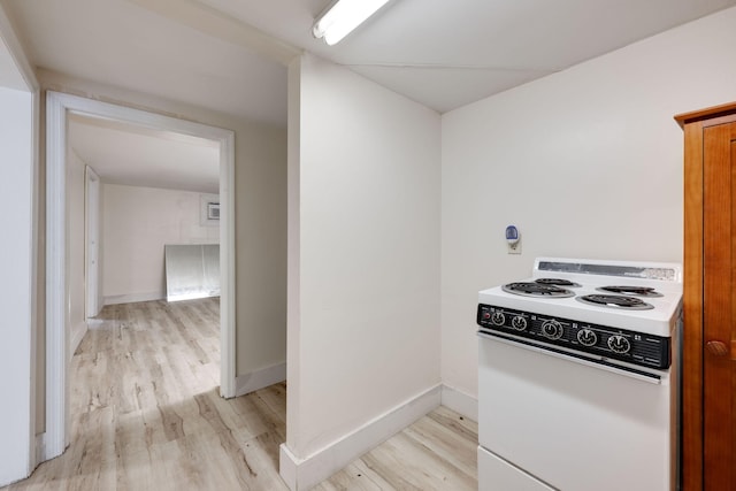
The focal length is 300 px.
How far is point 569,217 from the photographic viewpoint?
1.74 m

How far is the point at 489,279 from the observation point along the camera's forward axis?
2.09m

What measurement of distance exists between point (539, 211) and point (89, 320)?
20.1 feet

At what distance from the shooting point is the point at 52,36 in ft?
4.85

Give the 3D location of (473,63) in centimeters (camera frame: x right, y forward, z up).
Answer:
(58, 168, 100)

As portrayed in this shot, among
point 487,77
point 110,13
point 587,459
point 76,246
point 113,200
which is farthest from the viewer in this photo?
point 113,200

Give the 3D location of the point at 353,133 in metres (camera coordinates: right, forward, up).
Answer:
(-0.08, 1.76, 0.64)

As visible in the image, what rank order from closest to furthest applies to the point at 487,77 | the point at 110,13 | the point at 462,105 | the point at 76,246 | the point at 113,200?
the point at 110,13 < the point at 487,77 < the point at 462,105 < the point at 76,246 < the point at 113,200

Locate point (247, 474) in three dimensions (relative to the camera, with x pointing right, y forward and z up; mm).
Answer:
(-656, 1661, -1249)

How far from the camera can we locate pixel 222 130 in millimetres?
2426

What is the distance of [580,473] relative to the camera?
1098mm

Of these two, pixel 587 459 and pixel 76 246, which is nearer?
pixel 587 459

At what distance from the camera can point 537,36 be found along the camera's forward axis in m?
1.45

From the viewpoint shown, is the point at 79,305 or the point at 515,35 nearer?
the point at 515,35

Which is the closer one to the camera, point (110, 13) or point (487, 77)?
point (110, 13)

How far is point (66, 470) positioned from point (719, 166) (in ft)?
10.8

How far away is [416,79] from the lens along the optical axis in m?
1.85

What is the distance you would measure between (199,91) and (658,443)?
287 cm

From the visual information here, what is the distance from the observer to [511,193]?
78.0 inches

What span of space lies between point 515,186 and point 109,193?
6851 millimetres

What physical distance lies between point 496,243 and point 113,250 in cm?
672

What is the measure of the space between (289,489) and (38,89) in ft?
8.46

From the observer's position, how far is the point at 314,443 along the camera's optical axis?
5.28ft
